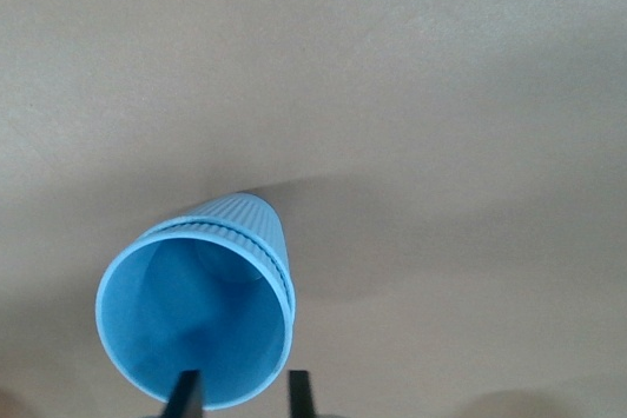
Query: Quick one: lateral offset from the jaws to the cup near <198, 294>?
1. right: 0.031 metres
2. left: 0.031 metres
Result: 2
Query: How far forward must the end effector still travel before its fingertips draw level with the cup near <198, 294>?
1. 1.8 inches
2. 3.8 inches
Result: 2
